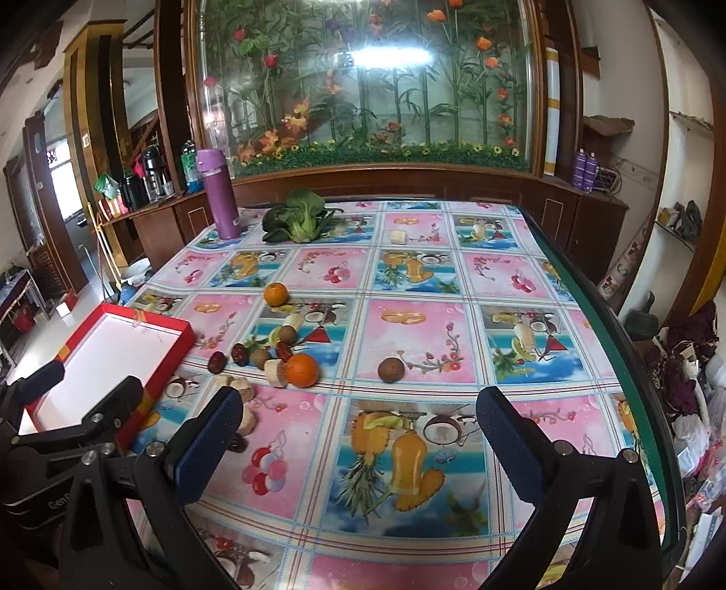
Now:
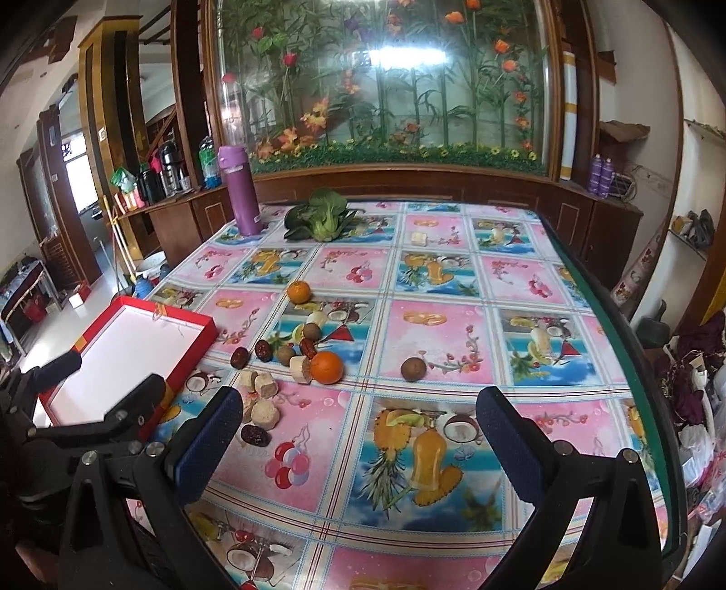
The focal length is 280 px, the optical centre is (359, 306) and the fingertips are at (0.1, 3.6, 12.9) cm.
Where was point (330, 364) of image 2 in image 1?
[306, 367]
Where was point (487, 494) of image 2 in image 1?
[470, 498]
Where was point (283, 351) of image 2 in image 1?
[259, 354]
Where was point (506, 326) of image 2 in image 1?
[488, 323]
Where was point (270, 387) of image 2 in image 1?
[246, 392]
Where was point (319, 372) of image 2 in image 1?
[294, 375]
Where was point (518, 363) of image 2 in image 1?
[501, 361]
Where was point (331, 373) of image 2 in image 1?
[306, 376]
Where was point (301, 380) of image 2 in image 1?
[277, 384]
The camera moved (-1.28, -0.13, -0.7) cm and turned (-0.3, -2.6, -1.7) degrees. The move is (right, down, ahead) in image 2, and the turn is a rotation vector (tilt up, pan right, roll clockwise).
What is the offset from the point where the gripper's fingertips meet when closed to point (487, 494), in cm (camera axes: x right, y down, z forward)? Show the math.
Match in image 1: (470, 498)
Lens distortion: too large to triangulate
Estimated depth ~ 17.0 cm
Right of the camera ~ 10.2 cm
Down from the camera ~ 15.0 cm
From the fingertips = (right, down, depth) - fingertips = (10.2, 15.0, 17.0) - (0.1, 3.6, 12.9) = (10.1, 11.4, 4.1) cm
Between the fingers? no
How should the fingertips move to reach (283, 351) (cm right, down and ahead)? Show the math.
Match in image 1: (259, 354)
Lens distortion: too large to triangulate
Estimated depth ~ 29.0 cm
Right of the camera ~ -8.2 cm
Down from the camera ~ 4.7 cm
From the fingertips = (right, down, depth) - fingertips = (-8.2, 4.7, 29.0) - (0.1, 3.6, 12.9) = (-8.3, 1.1, 16.1) cm
Between the fingers? no
